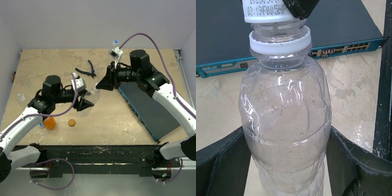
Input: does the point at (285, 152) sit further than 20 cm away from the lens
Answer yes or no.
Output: no
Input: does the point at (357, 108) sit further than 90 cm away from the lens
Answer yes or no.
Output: no
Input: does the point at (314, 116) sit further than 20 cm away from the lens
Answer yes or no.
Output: no
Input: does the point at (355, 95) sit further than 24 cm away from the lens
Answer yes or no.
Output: yes
